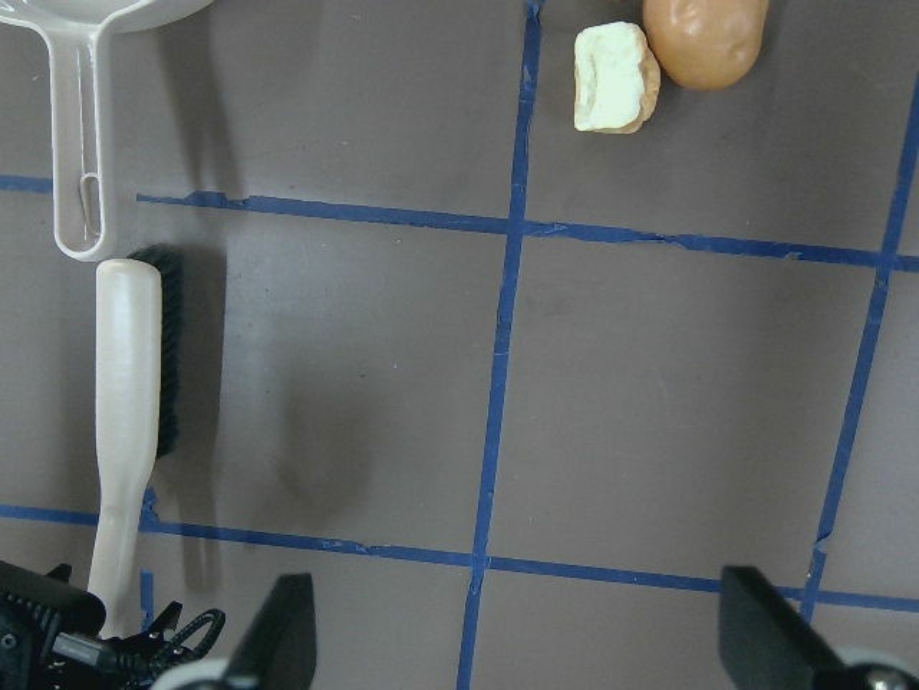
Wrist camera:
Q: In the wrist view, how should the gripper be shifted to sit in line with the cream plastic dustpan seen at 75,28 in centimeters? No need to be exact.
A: 23 cm to the left, then 21 cm up.
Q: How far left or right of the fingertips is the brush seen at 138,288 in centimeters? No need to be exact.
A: 20 cm to the left.
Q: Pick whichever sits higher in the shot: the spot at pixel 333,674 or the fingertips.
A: The fingertips.
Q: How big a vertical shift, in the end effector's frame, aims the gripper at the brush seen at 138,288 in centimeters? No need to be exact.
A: 6 cm up.
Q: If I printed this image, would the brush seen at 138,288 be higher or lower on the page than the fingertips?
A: Higher.
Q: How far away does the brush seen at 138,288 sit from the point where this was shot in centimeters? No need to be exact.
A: Approximately 39 cm.
